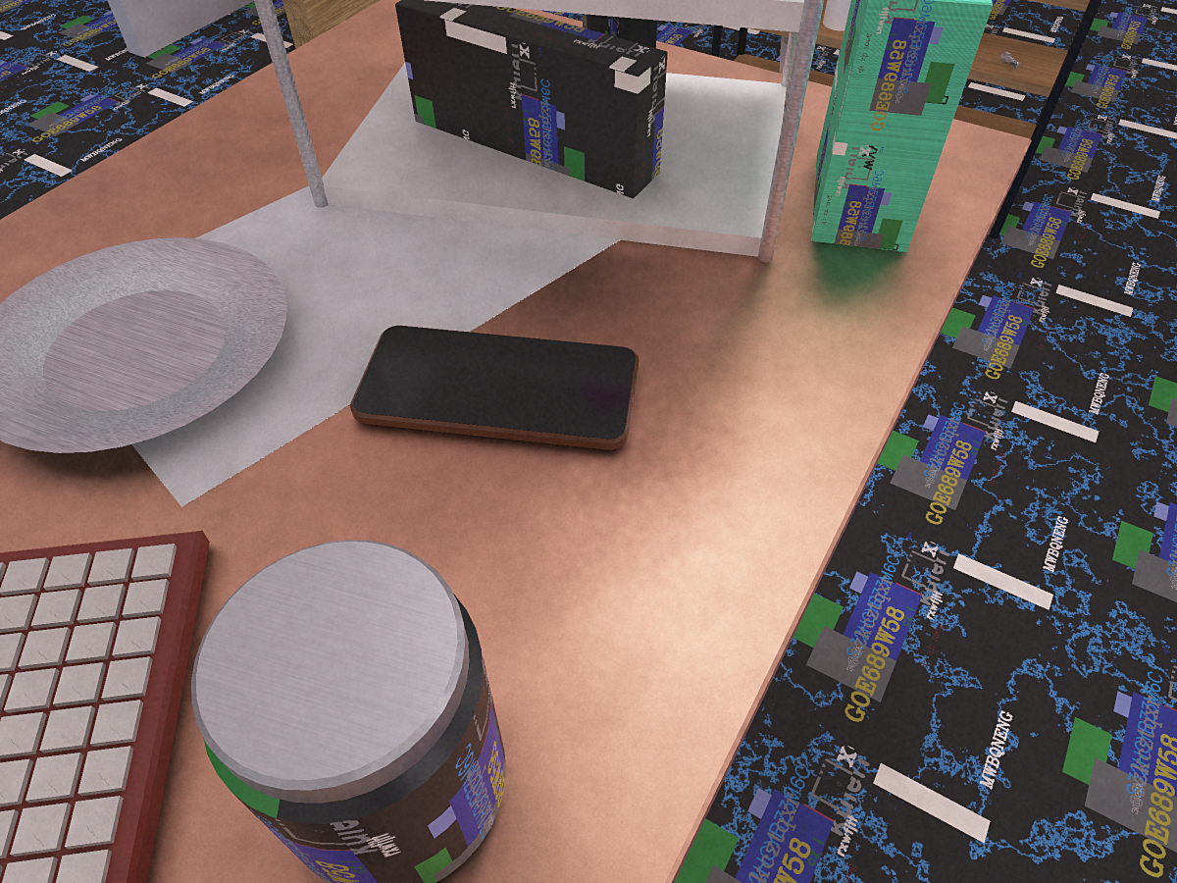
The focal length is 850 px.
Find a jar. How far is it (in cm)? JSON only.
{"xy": [354, 712], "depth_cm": 23.7}
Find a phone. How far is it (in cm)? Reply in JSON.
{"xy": [499, 387], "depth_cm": 46.7}
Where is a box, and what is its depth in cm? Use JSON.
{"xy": [537, 89], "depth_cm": 55.1}
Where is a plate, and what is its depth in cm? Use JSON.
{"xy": [133, 342], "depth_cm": 49.7}
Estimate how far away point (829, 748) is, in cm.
106.8
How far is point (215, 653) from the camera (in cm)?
24.9
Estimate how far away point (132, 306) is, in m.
0.518
